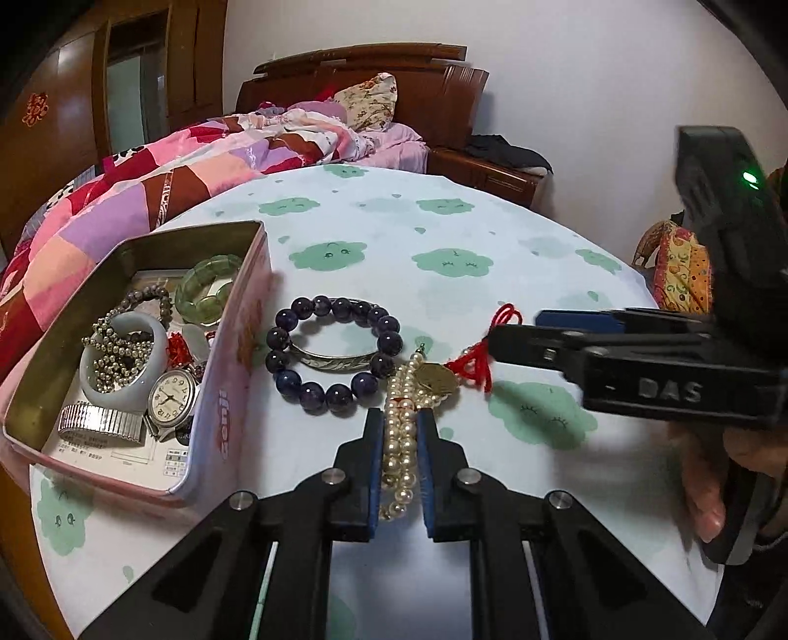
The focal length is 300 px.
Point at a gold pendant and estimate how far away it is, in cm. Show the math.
Pixel: (433, 376)
Edges: (419, 366), (454, 391)
Apparent span = √((454 − 419)² + (391 − 366)²) = 43 px
Physical span ≈ 2.2 cm
Depth = focal length × physical span ÷ apparent span = 300 × 2.2 ÷ 43 = 15.3 cm
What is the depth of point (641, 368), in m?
0.07
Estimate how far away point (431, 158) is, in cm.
125.4
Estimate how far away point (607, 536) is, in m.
0.05
